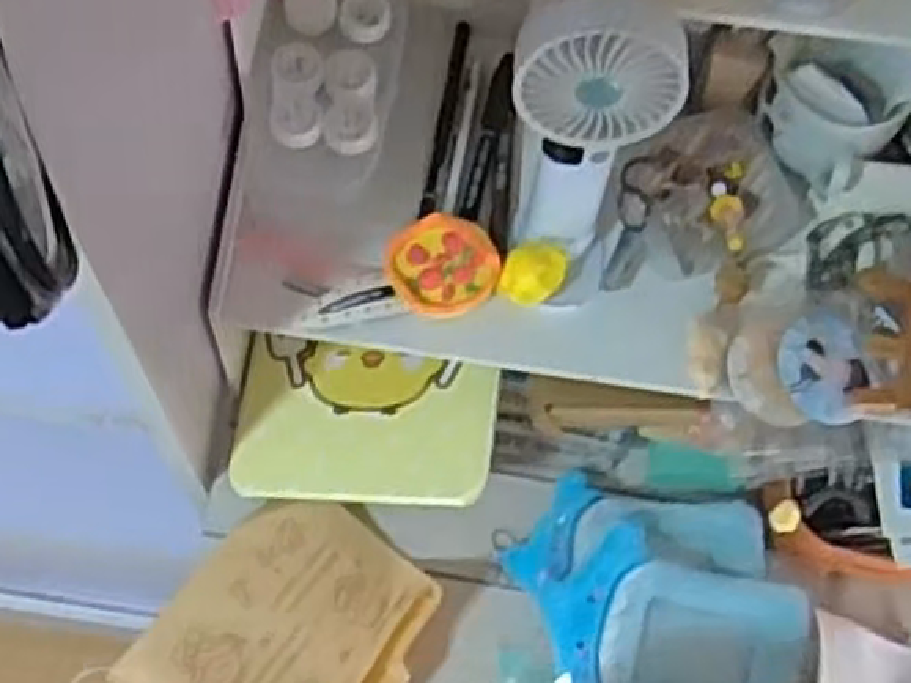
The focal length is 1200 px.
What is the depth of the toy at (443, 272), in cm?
62.4
